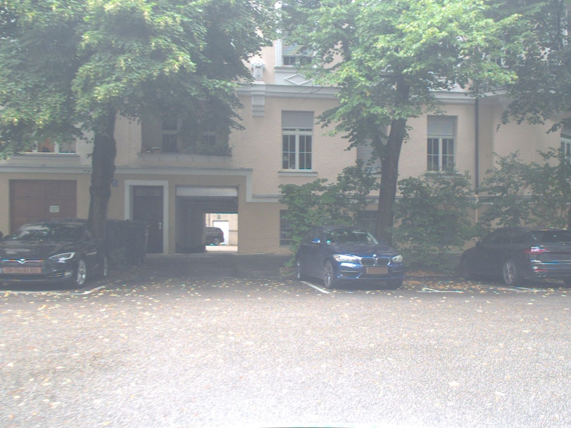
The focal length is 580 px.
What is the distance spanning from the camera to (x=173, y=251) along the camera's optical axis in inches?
896

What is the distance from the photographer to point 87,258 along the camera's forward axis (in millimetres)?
12947

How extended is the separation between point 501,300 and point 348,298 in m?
2.81

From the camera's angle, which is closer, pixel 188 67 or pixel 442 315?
pixel 442 315

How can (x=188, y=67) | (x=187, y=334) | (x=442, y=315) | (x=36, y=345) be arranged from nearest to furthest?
(x=36, y=345)
(x=187, y=334)
(x=442, y=315)
(x=188, y=67)

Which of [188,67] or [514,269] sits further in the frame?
[514,269]

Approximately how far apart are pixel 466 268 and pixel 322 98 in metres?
9.70

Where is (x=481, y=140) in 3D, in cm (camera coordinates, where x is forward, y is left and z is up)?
(2434, -837, 300)

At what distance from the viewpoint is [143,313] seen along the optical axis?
9.10m

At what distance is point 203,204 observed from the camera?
1145 inches

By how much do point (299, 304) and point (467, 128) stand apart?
1692cm

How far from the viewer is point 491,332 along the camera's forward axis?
744 cm

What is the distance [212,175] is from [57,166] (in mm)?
5892

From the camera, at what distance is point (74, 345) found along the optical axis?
6.76 metres

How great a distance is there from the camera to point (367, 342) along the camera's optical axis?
6.81 m

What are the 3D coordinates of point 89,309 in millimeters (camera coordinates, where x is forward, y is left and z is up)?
(9419, 3163, -1475)

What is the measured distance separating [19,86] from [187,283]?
5.84 m

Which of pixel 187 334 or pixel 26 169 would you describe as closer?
pixel 187 334

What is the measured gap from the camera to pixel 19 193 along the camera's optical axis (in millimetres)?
22361

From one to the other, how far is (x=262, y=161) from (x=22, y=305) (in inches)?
554

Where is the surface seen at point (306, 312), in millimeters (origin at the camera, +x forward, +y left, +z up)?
(9045, -329, -1479)

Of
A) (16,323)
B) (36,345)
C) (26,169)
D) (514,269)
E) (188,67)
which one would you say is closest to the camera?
(36,345)

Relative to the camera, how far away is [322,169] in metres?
23.5
